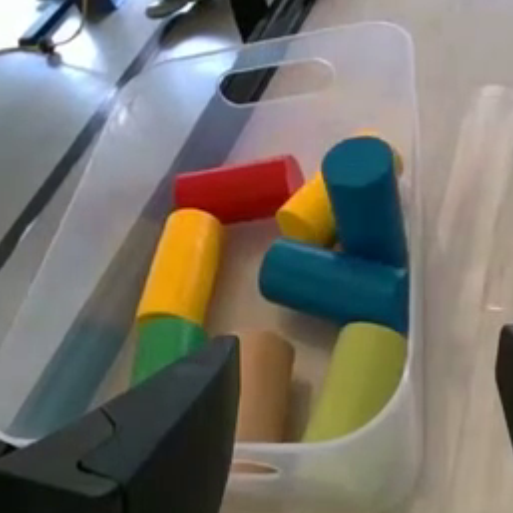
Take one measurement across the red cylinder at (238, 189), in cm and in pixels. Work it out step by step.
True size ≈ 2.7 cm
Edge pixels: (234, 166), (244, 219)
Size in pixels = √((244 − 234)² + (219 − 166)²) = 54 px
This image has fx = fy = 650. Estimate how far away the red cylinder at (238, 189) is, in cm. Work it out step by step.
Depth = focal length × true size ÷ size in pixels = 650 × 2.7 ÷ 54 = 32.5 cm
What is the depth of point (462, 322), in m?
0.27
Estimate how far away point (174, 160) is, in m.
0.35
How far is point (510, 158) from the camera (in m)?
0.32
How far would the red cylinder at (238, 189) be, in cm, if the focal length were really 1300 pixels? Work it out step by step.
Depth = focal length × true size ÷ size in pixels = 1300 × 2.7 ÷ 54 = 65.0 cm
